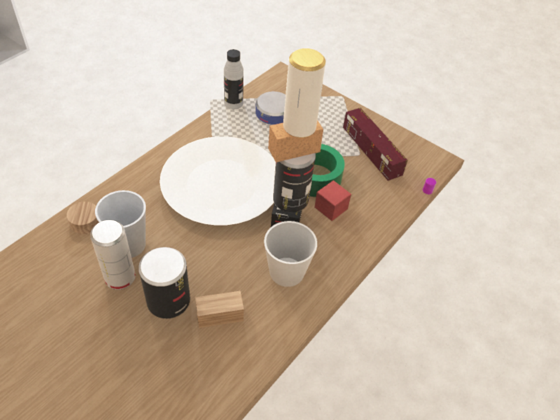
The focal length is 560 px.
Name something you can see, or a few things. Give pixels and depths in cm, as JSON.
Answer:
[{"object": "cylinder", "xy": [429, 185], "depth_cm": 114.5}, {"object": "box", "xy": [374, 144], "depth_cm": 118.1}, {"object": "can", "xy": [271, 108], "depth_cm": 125.6}]

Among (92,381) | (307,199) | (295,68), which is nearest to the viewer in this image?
(295,68)

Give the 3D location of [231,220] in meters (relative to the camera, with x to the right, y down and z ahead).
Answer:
(-0.092, 0.021, 1.062)

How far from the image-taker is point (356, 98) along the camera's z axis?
2432 millimetres

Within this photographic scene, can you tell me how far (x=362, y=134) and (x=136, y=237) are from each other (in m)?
0.532

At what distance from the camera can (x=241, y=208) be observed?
1.099 meters

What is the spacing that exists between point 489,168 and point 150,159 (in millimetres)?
1500

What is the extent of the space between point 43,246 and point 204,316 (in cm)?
34.5

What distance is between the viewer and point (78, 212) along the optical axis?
3.423 ft

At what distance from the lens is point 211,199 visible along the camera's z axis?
43.83 inches

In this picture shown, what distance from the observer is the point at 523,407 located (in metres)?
1.585

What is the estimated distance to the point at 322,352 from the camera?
5.428 feet

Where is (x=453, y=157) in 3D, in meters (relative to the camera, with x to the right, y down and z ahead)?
(0.384, -0.117, 1.242)

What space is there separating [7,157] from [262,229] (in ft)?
4.654

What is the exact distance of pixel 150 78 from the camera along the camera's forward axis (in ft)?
7.977

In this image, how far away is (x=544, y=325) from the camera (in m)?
1.761

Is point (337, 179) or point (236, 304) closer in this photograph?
point (236, 304)

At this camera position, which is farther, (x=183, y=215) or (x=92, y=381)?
(x=183, y=215)
